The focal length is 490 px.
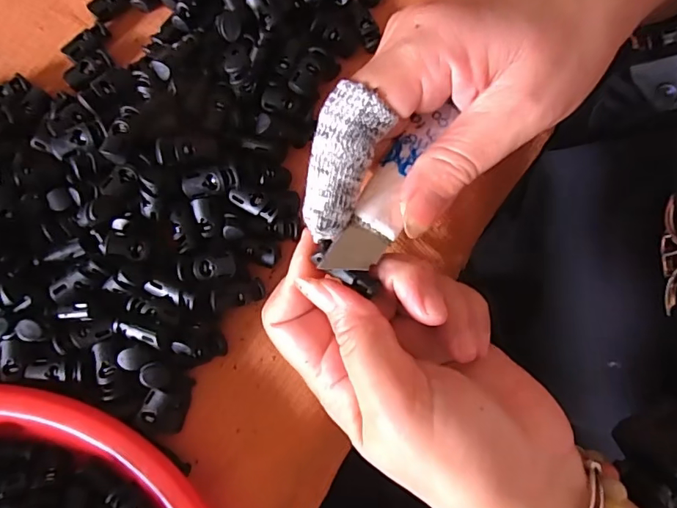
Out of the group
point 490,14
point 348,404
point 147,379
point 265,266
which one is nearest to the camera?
point 490,14

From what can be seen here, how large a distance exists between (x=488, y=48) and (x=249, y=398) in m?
0.190

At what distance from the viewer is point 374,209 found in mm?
177

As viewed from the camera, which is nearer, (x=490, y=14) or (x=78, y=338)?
(x=490, y=14)

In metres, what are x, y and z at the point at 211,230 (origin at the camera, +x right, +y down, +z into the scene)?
(-0.063, -0.011, 0.243)

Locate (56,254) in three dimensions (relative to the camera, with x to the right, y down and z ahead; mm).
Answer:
(-137, 0, 241)

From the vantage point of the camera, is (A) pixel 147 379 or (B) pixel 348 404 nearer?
(B) pixel 348 404

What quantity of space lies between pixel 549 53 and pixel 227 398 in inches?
8.12

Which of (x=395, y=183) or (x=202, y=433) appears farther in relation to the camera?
(x=202, y=433)

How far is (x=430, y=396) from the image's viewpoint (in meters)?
0.157

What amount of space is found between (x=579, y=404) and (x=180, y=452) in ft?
0.712

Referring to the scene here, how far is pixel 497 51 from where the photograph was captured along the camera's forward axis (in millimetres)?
157

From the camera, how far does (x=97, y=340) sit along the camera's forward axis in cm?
23.5

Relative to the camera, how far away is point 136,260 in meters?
0.236

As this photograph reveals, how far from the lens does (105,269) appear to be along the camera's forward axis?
0.760 feet

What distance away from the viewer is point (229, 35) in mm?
251

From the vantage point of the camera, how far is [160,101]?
245 millimetres

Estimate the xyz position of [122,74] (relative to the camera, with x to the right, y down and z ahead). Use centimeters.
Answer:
(-10.9, -9.1, 25.0)

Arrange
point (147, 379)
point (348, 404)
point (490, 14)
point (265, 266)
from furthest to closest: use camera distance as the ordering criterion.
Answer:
point (265, 266)
point (147, 379)
point (348, 404)
point (490, 14)

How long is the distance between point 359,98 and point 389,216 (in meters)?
0.043

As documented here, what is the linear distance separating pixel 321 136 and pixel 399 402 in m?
0.091

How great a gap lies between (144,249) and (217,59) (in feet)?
0.346

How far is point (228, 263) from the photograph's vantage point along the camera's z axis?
0.239 meters
